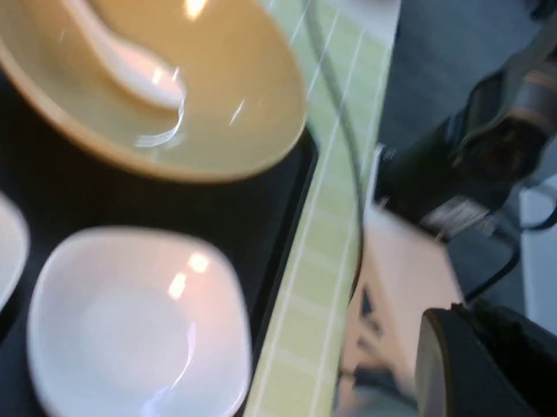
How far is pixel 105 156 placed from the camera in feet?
1.004

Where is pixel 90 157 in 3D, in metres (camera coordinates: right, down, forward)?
(-0.135, -0.037, 0.378)

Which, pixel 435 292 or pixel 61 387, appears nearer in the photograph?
pixel 61 387

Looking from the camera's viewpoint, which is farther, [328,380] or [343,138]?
[343,138]

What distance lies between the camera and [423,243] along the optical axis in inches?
20.49

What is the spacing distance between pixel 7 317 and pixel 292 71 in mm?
265

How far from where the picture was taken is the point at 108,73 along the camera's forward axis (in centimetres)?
41.2

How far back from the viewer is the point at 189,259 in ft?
1.157

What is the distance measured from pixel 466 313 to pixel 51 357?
0.237 m

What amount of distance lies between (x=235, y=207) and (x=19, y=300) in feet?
0.563

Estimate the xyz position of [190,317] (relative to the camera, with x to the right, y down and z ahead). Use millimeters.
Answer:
(-58, 72, 346)

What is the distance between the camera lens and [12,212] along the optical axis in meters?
0.299

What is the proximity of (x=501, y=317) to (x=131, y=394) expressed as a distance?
0.249 metres

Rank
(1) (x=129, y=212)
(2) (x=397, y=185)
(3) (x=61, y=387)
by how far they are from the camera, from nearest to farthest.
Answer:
(3) (x=61, y=387) → (1) (x=129, y=212) → (2) (x=397, y=185)

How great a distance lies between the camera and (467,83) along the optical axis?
2.591 m

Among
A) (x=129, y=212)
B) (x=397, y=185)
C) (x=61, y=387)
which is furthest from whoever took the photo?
(x=397, y=185)

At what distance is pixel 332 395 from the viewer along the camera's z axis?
1.240ft

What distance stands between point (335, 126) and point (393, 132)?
1580 mm

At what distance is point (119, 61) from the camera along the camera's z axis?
41.8cm

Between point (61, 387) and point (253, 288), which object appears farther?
point (253, 288)

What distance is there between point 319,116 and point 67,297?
0.322 m

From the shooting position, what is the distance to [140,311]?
333 mm

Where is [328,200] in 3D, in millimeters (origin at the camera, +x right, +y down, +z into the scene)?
(45, -8, 479)
